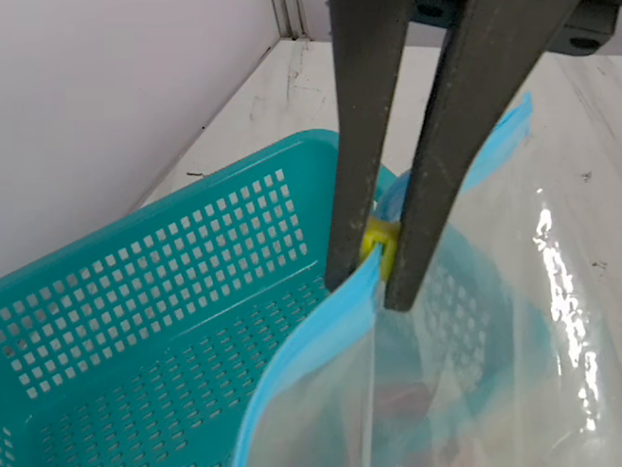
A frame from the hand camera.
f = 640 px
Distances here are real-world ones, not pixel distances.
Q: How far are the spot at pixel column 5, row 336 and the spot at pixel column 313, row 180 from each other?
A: Roughly 26.2 cm in a straight line.
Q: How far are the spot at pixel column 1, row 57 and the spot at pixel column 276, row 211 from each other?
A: Roughly 26.2 cm in a straight line.
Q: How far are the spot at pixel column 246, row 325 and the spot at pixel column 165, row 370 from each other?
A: Roughly 7.3 cm in a straight line.
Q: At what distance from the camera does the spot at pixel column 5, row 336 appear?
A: Approximately 46.5 cm.
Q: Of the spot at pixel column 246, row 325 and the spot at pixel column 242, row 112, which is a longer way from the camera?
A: Looks like the spot at pixel column 242, row 112.
